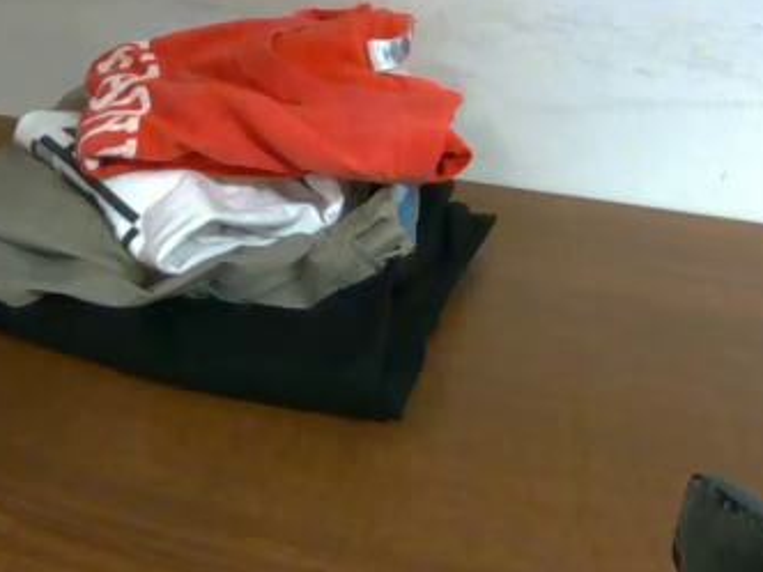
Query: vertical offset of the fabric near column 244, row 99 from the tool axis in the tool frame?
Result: 3.1 centimetres down
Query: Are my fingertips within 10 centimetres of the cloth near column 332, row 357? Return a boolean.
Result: false
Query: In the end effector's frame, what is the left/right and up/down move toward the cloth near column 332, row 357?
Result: 0.5 centimetres right, 12.6 centimetres down
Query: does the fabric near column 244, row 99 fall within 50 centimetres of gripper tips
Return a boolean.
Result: true
